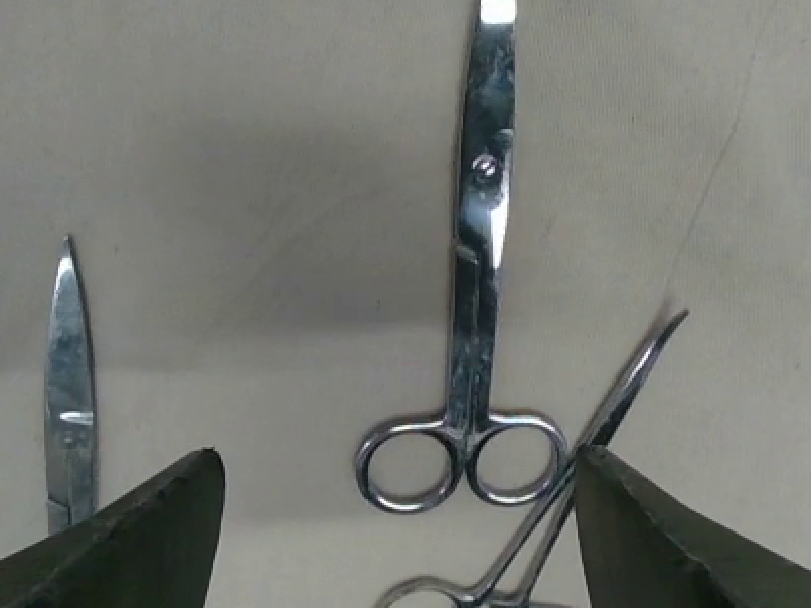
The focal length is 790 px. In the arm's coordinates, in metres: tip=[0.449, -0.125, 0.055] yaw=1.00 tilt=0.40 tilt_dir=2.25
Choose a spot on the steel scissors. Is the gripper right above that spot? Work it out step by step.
Steel scissors: at (518, 602)
Spot straight below the gripper: (385, 368)
Error right in the picture ≈ 0.036 m
Error up in the picture ≈ -0.078 m
Picture right, in the arm's axes = (cos(yaw), sin(yaw)) = (cos(1.00), sin(1.00)) = (0.540, 0.841)
Picture up, in the arm's axes = (-sin(yaw), cos(yaw)) = (-0.841, 0.540)
Move = error right × picture right + error up × picture up = 0.036 × (0.540, 0.841) + (-0.078) × (-0.841, 0.540) = (0.085, -0.012) m
Target = tip + move = (0.449, -0.125) + (0.085, -0.012) = (0.534, -0.137) m
Length of the move = √(0.085² + (-0.012)²) = 0.086 m
Lined up (within 0.02 m)? 0.086 ≥ 0.02, so no
